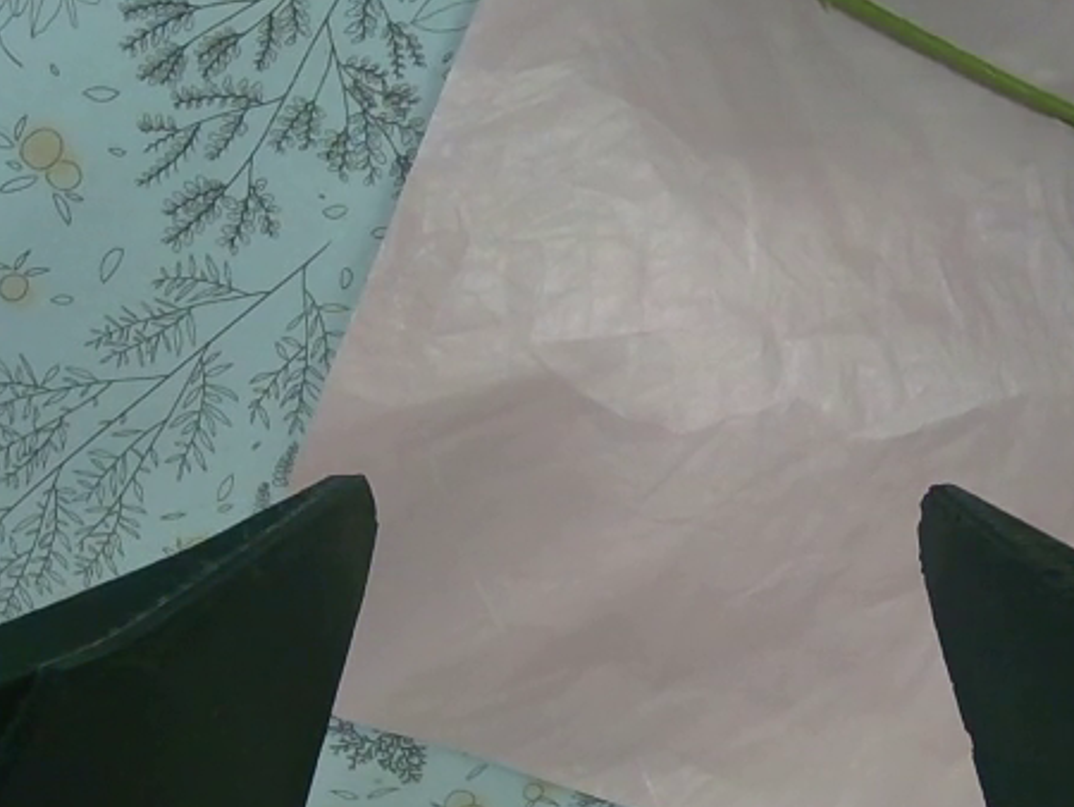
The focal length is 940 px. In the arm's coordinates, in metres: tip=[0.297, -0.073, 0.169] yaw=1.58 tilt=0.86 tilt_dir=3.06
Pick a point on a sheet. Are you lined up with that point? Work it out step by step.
Sheet: at (731, 282)
Going straight down, the gripper lands at: (597, 434)
Offset right in the image ≈ 0.042 m
Offset up in the image ≈ 0.049 m
Image right, in the arm's axes = (cos(yaw), sin(yaw)) = (cos(1.58), sin(1.58)) = (-0.009, 1.000)
Image up, in the arm's axes = (-sin(yaw), cos(yaw)) = (-1.000, -0.009)
Move = offset right × image right + offset up × image up = 0.042 × (-0.009, 1.000) + 0.049 × (-1.000, -0.009) = (-0.049, 0.042) m
Goal = tip + move = (0.297, -0.073) + (-0.049, 0.042) = (0.248, -0.031) m
Length of the move = √((-0.049)² + 0.042²) = 0.065 m
Lined up (within 0.02 m)? 0.065 ≥ 0.02, so no
